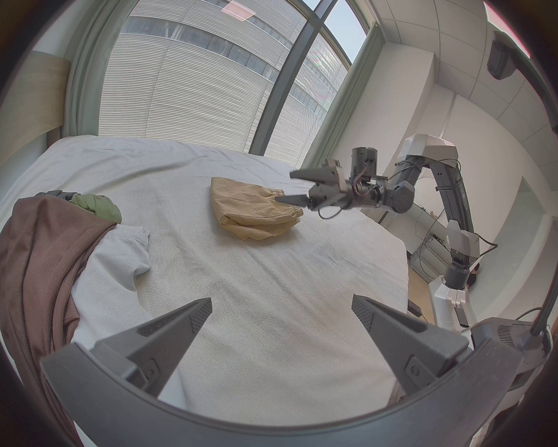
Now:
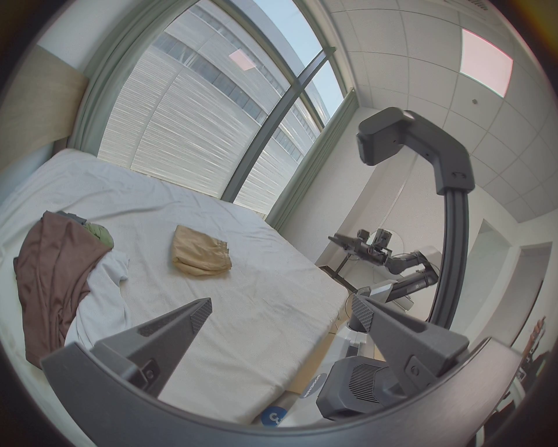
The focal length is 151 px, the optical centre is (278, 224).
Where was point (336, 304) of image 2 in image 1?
[404, 259]
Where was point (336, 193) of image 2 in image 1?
[375, 137]
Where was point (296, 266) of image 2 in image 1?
[354, 217]
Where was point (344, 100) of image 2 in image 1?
[367, 37]
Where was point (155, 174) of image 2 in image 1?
[170, 137]
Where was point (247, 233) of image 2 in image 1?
[292, 183]
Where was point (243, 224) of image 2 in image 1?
[284, 175]
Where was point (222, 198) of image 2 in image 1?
[250, 154]
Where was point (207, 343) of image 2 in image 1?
[313, 349]
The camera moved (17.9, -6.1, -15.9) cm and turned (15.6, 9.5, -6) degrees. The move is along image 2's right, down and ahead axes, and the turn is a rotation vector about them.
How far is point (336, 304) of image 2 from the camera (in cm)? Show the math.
Same point in image 1: (404, 259)
Lens distortion: too large to triangulate
Depth by eye ~ 83.7 cm
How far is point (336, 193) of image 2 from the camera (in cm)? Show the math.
Same point in image 1: (375, 137)
Lens distortion: too large to triangulate
Depth by eye ~ 215.1 cm
